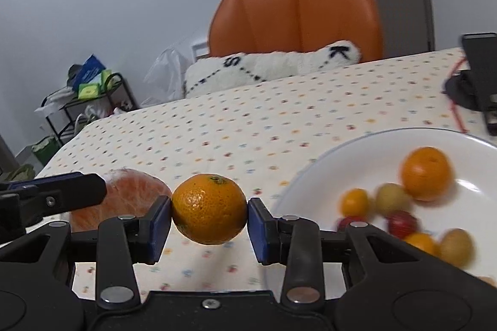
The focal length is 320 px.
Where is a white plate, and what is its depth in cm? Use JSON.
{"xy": [481, 164], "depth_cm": 17.5}
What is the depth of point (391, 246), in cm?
7.3
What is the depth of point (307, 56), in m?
0.681
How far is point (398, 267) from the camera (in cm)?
6.0
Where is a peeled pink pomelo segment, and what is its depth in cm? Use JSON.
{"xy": [134, 191], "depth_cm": 20.1}
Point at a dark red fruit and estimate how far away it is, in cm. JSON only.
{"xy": [404, 223], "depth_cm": 17.3}
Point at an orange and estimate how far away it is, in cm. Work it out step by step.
Location: (209, 204)
Edges: (209, 174), (209, 244)
Apparent size = 244 - 174 = 70 px
Real size ≈ 3.1 cm
Distance = focal length * real size / apparent size = 320 * 3.1 / 70 = 14.2 cm
